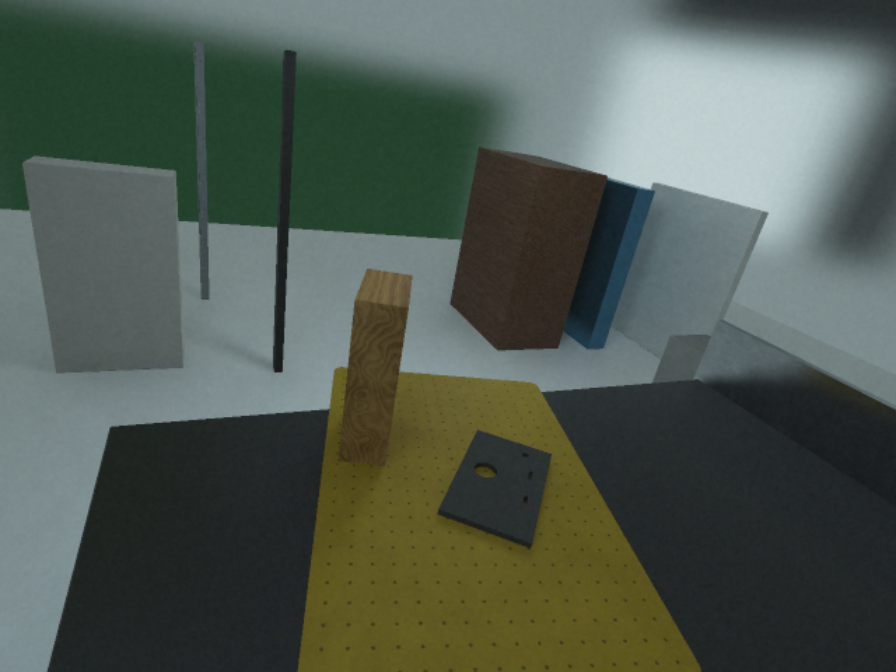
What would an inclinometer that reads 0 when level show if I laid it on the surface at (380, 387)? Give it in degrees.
90
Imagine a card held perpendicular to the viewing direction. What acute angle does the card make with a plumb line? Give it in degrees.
24
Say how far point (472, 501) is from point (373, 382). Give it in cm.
21
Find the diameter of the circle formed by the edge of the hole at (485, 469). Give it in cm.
3
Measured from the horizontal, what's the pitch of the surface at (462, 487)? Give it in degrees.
0
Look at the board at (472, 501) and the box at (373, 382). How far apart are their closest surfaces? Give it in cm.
10
